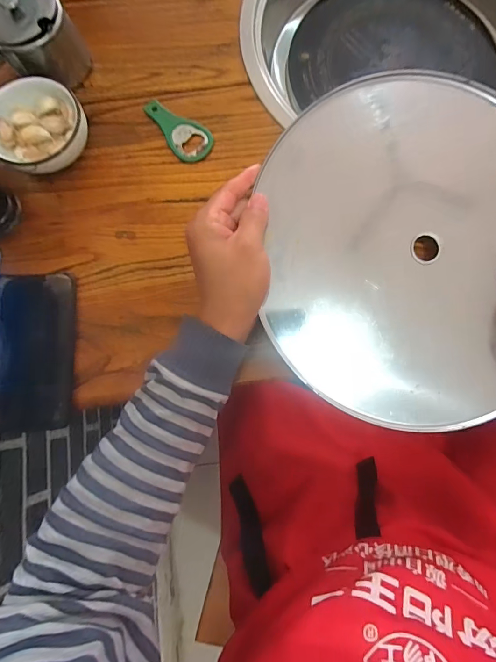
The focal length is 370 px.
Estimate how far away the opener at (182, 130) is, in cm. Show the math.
Opposite edges: (150, 102), (206, 158)
Physical span ≈ 9.0 cm
Span in the image = sqrt((206 - 150)^2 + (158 - 102)^2) = 79 px
Distance from the camera = focal length * physical span / span in the image = 370 * 9.0 / 79 = 42.2 cm
